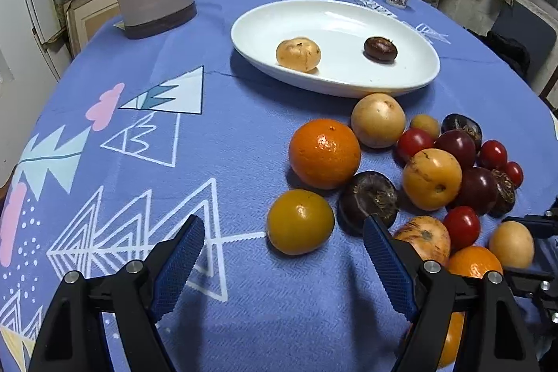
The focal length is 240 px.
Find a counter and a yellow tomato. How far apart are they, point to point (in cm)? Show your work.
Counter: at (244, 305), depth ≈ 11.9 cm
Yellow tomato: at (300, 221), depth ≈ 12.3 cm
Gap across the image ≈ 6.1 cm
Depth gap = 12.3 − 11.9 = 0.4 cm
Distance = √(gap across the image² + depth gap²) = √(6.1² + 0.4²) = 6.1 cm
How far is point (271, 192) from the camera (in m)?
0.168
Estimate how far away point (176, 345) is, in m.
0.099
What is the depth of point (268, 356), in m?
0.099
